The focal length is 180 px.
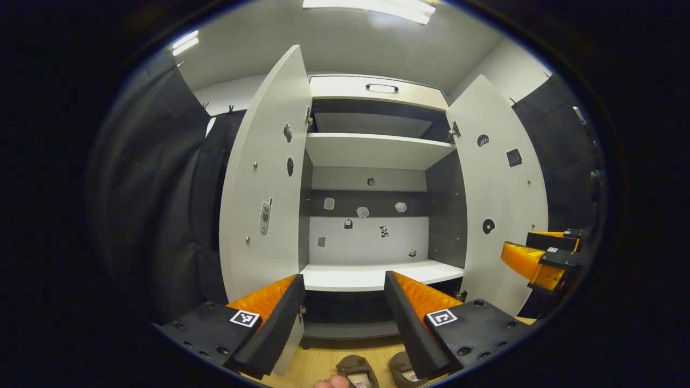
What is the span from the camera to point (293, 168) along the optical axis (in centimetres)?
35.8

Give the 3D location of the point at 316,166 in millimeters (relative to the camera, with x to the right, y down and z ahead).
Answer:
(-119, -151, 727)

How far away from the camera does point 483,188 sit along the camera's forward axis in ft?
1.12

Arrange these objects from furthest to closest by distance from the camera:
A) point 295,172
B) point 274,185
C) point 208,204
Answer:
point 208,204, point 295,172, point 274,185

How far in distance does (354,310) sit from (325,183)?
23.80 inches

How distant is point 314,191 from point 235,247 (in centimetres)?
58.0

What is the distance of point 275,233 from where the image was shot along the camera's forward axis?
0.841ft

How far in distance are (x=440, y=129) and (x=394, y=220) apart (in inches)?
18.17

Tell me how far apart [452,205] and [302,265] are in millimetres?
562

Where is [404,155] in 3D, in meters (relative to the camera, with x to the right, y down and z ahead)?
(0.215, -0.168, 0.573)

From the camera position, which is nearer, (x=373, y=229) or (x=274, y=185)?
(x=274, y=185)

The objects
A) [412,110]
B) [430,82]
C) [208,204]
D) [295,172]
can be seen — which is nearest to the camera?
[295,172]

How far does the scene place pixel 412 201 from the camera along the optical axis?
0.71m

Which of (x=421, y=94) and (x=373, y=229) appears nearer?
(x=421, y=94)

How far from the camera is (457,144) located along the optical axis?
17.07 inches

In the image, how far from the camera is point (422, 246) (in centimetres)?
67.4

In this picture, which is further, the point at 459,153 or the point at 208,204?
the point at 208,204

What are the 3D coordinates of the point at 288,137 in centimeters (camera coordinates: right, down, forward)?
(-10.7, -13.0, 30.3)

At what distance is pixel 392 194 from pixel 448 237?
31.1 centimetres

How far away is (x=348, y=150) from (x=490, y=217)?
0.48 meters

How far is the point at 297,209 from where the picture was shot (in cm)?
39.9

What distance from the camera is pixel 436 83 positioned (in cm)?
148.3

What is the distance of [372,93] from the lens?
48.8 cm
